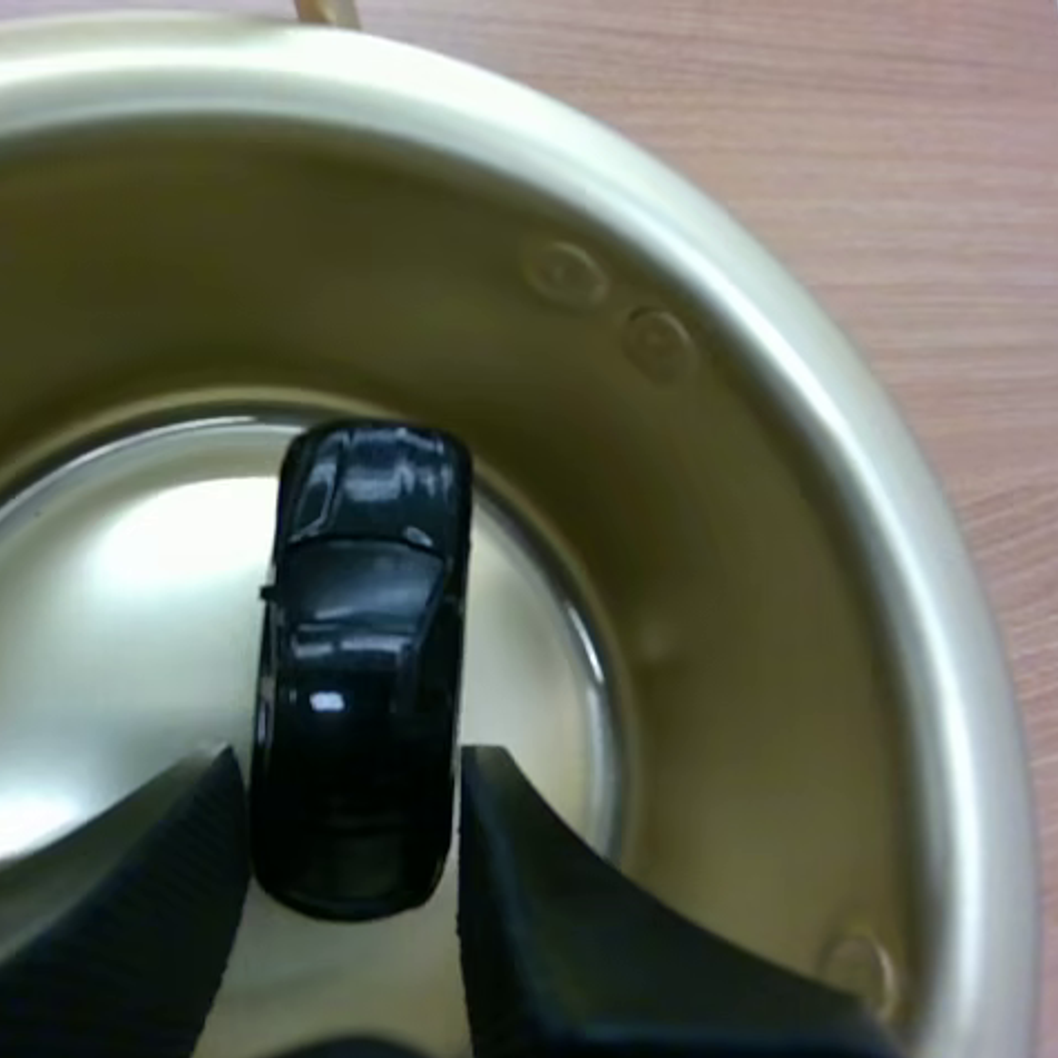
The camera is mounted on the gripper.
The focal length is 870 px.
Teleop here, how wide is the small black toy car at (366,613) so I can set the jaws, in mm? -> 25 mm
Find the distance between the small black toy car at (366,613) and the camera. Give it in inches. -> Maybe 4.2 in.
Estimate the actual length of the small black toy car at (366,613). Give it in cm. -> Around 6.5 cm, longest side.
